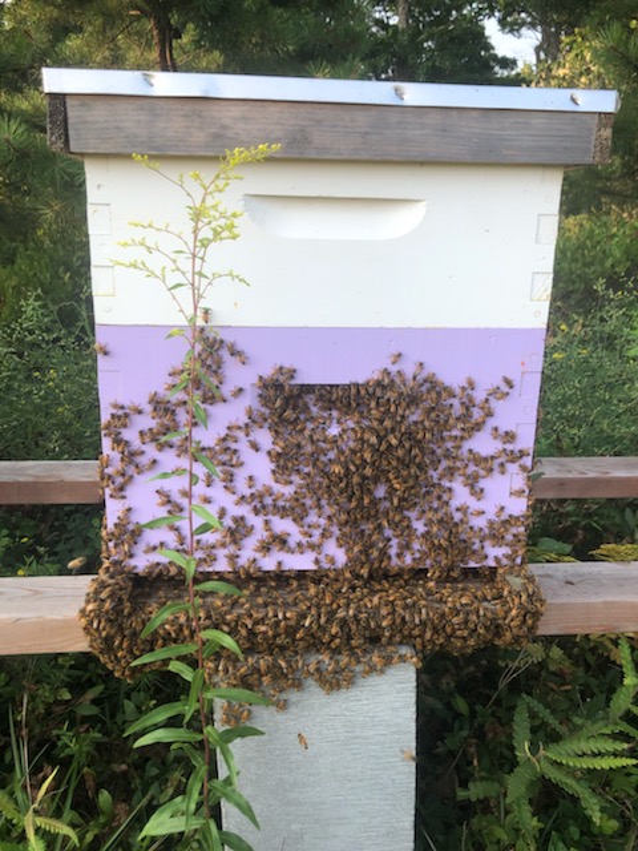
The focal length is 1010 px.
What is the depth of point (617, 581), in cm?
102.3
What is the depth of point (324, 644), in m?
0.955
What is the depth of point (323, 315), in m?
0.887
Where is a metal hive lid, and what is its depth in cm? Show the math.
Location: (322, 92)
Endpoints: (43, 76), (617, 104)
Size in the image = sqrt((617 - 43)^2 + (104 - 76)^2) = 575 px
Real size: about 47.3 cm
Depth = focal length * real size / size in the image = 1010 * 47.3 / 575 = 83.1 cm
